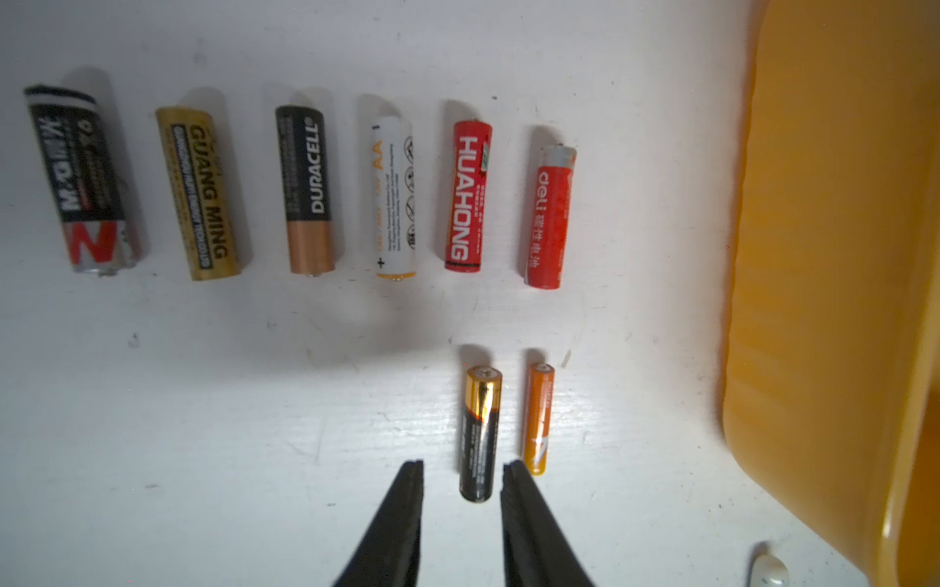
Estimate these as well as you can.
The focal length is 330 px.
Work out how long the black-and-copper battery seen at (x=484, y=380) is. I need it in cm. ~5.0 cm
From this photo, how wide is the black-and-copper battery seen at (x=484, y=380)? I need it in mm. ~14 mm
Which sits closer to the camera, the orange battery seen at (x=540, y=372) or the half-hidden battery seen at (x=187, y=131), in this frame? the half-hidden battery
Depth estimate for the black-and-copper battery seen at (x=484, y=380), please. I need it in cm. ~12.3 cm
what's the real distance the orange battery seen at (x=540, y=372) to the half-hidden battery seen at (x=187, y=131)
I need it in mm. ~136 mm
